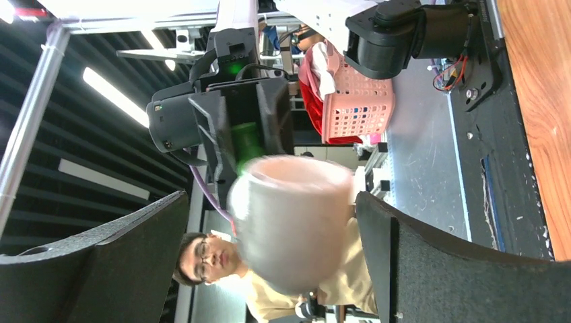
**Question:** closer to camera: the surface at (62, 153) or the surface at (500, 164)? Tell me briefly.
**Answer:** The surface at (500, 164), it seems.

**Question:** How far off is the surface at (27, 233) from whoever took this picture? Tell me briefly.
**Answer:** Somewhere near 1.893 metres.

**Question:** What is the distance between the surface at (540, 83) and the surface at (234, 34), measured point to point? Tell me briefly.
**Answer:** approx 0.299 metres

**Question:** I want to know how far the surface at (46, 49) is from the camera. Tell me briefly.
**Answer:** The depth is 0.771 metres.

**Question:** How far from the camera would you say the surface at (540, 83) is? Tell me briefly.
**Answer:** Estimated at 0.256 metres.

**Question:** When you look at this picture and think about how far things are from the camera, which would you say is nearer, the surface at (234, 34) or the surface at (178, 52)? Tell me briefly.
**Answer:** That's the surface at (234, 34).

